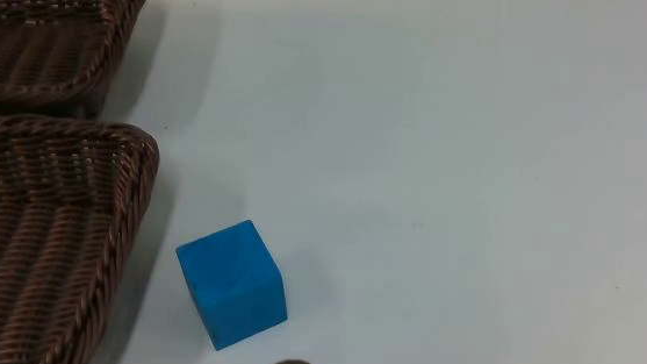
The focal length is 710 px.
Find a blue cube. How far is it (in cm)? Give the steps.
Position in the image: (234, 277)
Opposite edges: (213, 234), (256, 332)
Size in the image = √((256 − 213)² + (332 − 234)²) = 107 px
Actual size ≈ 6.6 cm
Distance = focal length × actual size ÷ size in the image = 710 × 6.6 ÷ 107 = 43.8 cm
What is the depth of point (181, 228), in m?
0.497
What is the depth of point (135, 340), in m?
0.440
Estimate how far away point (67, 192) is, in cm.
48.9
